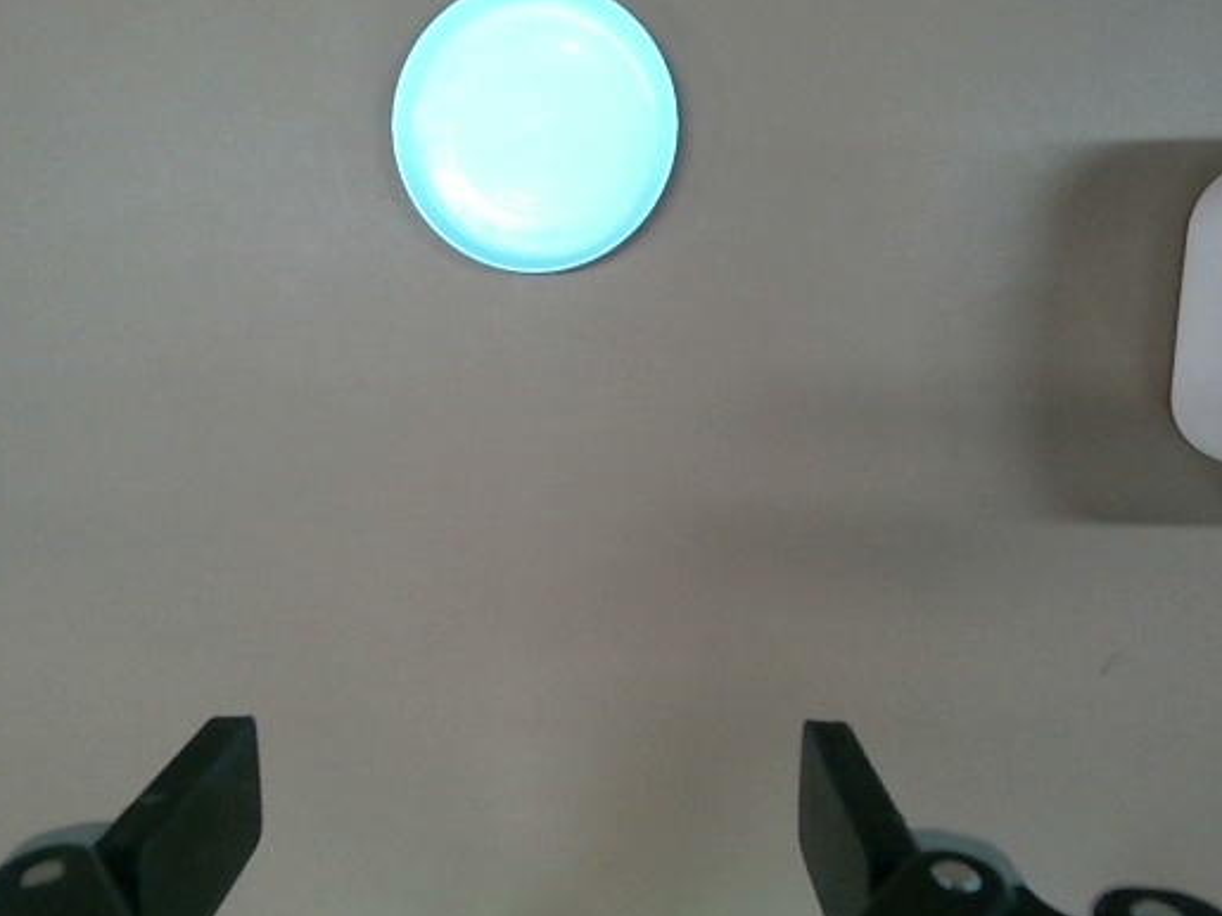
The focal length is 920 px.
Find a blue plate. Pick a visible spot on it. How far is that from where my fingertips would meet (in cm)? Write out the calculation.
Where the fingertips would meet: pixel (528, 773), depth: about 16.4 cm
Blue plate: pixel (535, 96), depth: about 60.2 cm
Ahead = object depth - fingertip depth = 60.2 - 16.4 = 43.8 cm
Right of the fingertips: about -2.3 cm
Down from the fingertips: about -27.8 cm
Total distance = sqrt(ahead^2 + right^2 + down^2) = sqrt(43.8^2 + (-2.3)^2 + (-27.8)^2) = 51.9 cm
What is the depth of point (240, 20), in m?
0.608
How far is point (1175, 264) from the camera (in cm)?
60.8
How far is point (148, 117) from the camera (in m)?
0.620
